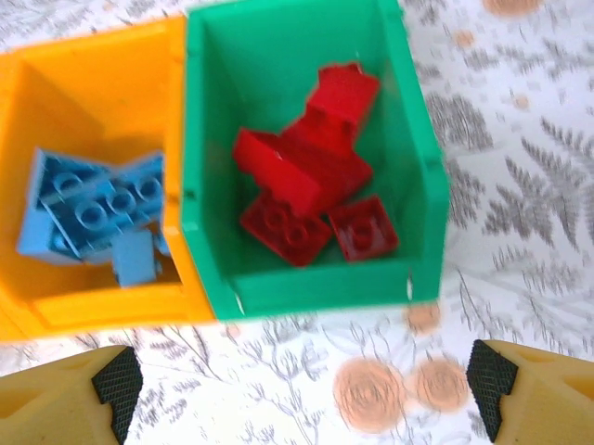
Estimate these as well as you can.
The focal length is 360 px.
- the blue legos seen at [93, 209] ahead of fingertips along the gripper's axis (centimeters): 10.6
- axial distance tip to the green container seen at [306, 292] (centimeters): 8.5
- the blue legos seen at [93, 209] left-right relation to gripper: left
